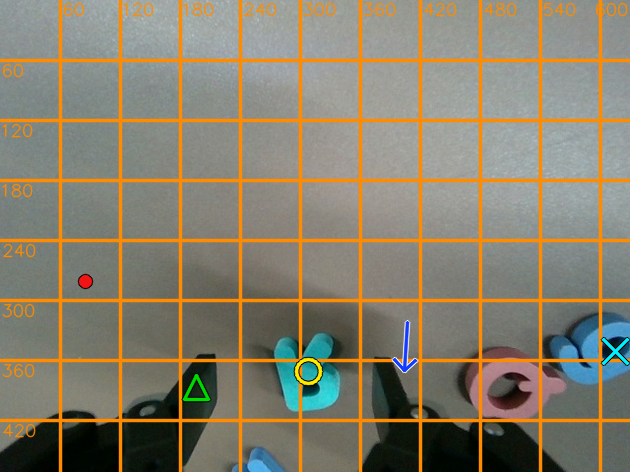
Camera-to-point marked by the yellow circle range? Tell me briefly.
The depth is 6.5 in.
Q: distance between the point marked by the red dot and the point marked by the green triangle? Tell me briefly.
approx 3.2 in
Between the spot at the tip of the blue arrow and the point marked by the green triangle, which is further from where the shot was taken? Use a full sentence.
The spot at the tip of the blue arrow lies farther out.
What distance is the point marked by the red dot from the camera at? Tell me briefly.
Looks like 6.8 in.
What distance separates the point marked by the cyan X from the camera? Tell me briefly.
Around 6.2 in.
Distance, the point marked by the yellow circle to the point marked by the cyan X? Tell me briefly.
I get 5.1 in.
